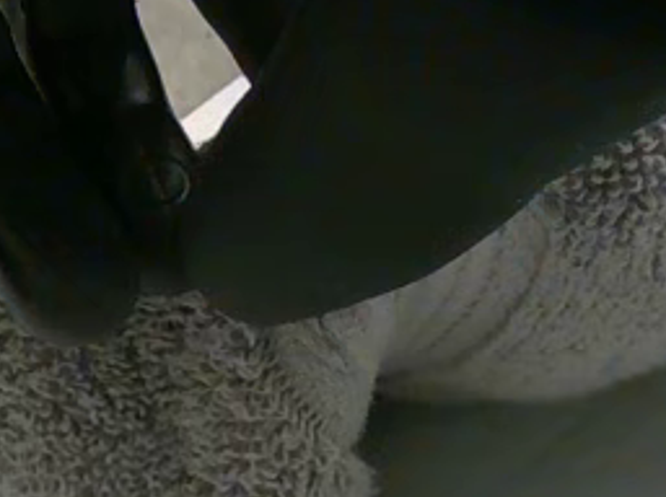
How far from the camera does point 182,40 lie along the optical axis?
29.44 inches

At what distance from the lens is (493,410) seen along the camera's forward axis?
0.926 ft

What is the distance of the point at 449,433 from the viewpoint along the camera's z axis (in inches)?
11.12

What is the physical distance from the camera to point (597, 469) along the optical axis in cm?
24.5
